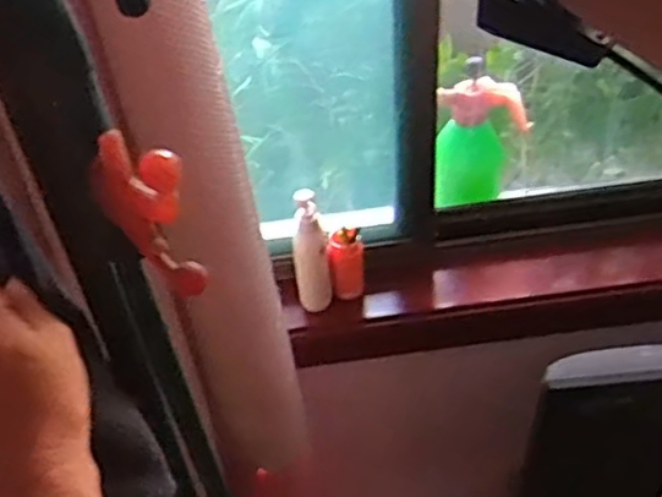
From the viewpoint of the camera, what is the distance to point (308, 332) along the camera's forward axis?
3.931ft

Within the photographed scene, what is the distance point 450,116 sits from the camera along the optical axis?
123.3 centimetres

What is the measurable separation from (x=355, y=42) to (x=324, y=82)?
103mm

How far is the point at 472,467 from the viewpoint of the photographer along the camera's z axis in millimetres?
1754

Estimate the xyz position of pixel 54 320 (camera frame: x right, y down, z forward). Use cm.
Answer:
(-12.6, 3.3, 35.8)

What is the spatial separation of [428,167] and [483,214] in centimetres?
14.0

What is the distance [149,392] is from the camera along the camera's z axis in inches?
17.48

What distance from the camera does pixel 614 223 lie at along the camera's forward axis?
1257 mm

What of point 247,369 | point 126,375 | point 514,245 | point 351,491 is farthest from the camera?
point 351,491

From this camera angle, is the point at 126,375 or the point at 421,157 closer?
the point at 126,375

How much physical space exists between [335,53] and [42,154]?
1229mm

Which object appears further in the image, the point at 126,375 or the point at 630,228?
the point at 630,228

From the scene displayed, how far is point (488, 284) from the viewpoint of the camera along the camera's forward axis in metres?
1.225

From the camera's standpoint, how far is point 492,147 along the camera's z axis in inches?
49.38

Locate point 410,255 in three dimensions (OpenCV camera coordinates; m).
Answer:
(0.123, 0.010, 1.231)

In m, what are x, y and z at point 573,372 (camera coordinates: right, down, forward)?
(0.267, 0.137, 0.878)

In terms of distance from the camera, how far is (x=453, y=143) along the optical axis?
125.6 cm

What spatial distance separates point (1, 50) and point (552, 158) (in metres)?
1.364

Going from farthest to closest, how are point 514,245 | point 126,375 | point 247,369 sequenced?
point 514,245, point 247,369, point 126,375

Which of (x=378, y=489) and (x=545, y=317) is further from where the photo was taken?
(x=378, y=489)

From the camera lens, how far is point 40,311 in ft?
1.181

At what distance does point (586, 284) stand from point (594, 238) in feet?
0.305
